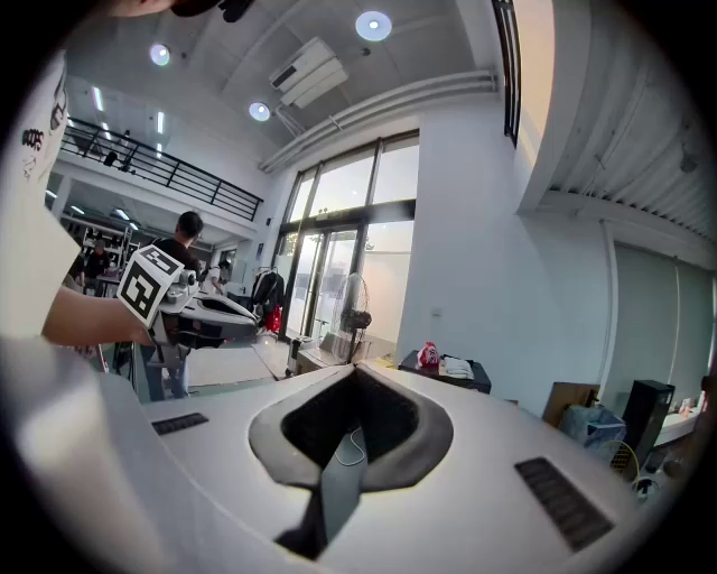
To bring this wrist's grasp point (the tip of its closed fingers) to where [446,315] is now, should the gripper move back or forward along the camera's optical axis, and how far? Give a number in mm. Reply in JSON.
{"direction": "forward", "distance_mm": 1511}

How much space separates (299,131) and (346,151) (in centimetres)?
142.4

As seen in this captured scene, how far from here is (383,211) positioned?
99.76 inches

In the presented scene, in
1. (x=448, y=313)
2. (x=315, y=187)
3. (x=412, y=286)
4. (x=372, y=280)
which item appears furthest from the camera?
(x=315, y=187)

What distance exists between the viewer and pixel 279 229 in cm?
409.9

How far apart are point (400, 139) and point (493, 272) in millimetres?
3106

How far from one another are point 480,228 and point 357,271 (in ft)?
5.815

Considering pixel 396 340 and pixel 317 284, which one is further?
pixel 317 284

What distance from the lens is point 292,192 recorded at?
419.9 centimetres

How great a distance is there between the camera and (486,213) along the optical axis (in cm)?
151.0

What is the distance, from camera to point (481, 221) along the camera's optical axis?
1539mm

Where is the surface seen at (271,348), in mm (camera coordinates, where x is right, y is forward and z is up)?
(-1596, 2841, -1176)

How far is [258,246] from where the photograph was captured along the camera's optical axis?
413.0 centimetres

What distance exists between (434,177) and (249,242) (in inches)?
198.35

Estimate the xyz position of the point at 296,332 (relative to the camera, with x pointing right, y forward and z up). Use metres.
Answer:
(-1.243, 3.252, -0.965)

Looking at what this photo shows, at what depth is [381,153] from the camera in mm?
2859

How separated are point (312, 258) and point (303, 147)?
10.006 ft

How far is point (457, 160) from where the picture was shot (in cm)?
172.8

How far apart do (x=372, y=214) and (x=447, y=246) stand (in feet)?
4.546

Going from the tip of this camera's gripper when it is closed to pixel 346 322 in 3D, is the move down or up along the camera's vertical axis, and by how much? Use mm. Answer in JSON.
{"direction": "down", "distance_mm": 270}

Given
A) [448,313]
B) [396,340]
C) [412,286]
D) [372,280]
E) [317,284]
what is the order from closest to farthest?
[448,313]
[412,286]
[396,340]
[372,280]
[317,284]

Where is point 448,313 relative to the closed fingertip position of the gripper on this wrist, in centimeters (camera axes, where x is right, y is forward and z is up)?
(94.6, 150.6, -24.2)

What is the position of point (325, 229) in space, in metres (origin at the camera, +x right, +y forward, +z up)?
(-0.631, 3.193, 1.089)

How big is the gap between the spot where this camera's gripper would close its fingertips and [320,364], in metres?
1.782

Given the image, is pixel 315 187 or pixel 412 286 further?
pixel 315 187

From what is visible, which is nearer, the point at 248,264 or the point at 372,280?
the point at 372,280

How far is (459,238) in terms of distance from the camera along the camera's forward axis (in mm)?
1647
